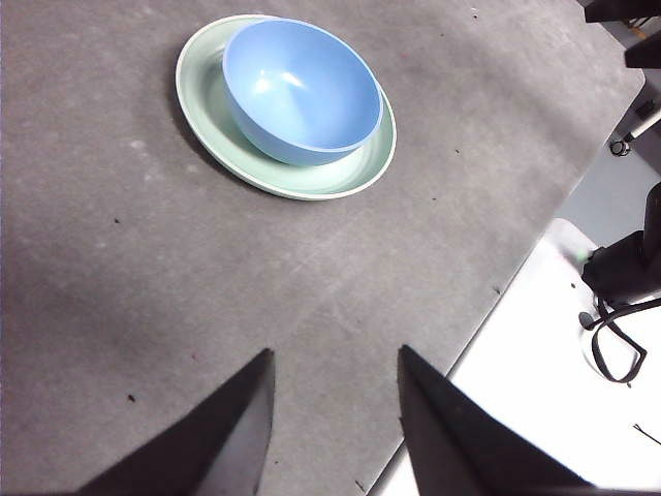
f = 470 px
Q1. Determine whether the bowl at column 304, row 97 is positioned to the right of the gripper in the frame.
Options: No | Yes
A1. No

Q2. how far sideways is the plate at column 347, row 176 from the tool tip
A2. right 7 mm

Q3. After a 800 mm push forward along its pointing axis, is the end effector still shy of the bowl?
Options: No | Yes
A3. No

